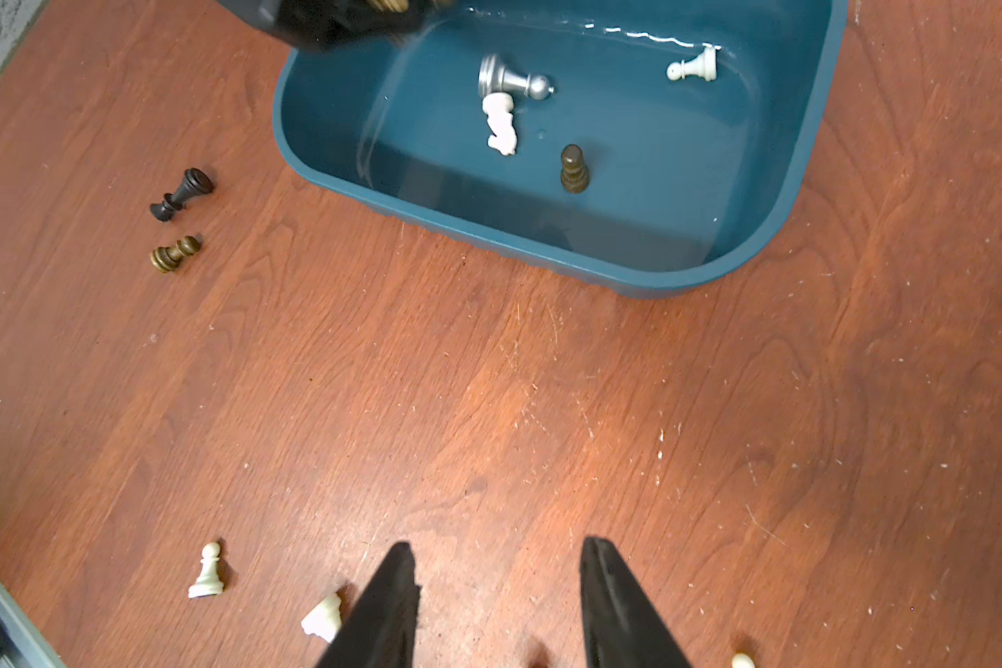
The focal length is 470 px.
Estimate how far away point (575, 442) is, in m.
0.229
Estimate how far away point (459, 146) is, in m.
0.279
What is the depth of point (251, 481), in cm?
26.9
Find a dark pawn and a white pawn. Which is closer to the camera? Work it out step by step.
Dark pawn: pixel (197, 184), depth ~ 31.9 cm
White pawn: pixel (700, 66), depth ~ 24.6 cm
Depths: 24.6 < 31.9
Closer to the camera: white pawn
